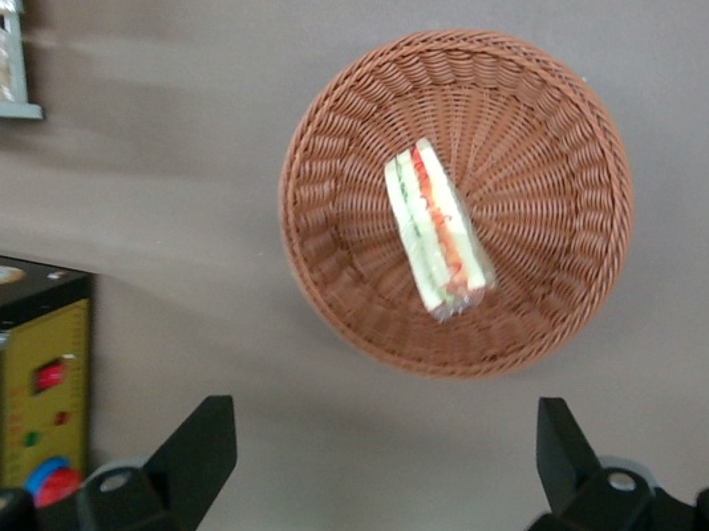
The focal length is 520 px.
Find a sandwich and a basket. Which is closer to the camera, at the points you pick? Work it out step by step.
Sandwich: at (436, 232), depth ≈ 38.9 cm
Basket: at (558, 140), depth ≈ 45.6 cm
Comparison: 38.9 < 45.6
Closer: sandwich
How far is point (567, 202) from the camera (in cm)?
46.4
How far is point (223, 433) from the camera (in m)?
0.14
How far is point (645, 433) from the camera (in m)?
0.51
